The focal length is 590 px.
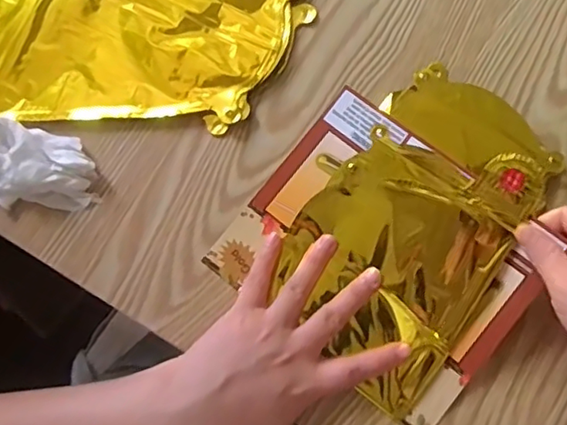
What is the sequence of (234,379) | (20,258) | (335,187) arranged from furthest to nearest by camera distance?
1. (20,258)
2. (335,187)
3. (234,379)

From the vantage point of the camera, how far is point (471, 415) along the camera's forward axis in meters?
0.39

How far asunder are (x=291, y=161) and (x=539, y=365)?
223 millimetres

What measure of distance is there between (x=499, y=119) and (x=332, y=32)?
0.14m

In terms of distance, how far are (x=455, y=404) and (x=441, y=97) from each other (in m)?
0.21

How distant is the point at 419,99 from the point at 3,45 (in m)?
0.31

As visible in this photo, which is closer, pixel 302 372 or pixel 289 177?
pixel 302 372

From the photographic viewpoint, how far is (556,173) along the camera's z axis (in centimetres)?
40.5

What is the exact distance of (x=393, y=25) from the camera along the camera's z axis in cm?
43.6

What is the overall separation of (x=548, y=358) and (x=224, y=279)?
0.23 meters

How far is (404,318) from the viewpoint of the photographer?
404mm

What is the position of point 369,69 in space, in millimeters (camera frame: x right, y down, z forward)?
(65, -107, 430)

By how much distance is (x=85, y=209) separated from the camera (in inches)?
17.05

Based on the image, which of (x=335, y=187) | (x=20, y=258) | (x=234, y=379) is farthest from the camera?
(x=20, y=258)

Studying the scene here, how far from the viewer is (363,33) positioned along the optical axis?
1.431ft

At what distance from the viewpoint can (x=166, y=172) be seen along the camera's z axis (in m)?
0.43

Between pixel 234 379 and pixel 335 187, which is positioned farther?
pixel 335 187

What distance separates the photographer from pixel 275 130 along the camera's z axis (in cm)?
43.0

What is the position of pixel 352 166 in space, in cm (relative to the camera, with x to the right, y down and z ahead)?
(5.1, -3.3, 41.6)

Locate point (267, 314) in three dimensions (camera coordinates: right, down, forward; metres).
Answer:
(-0.009, 0.067, 0.395)

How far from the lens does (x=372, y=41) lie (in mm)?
434

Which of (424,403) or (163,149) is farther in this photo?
(163,149)

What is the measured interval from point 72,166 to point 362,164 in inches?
7.96
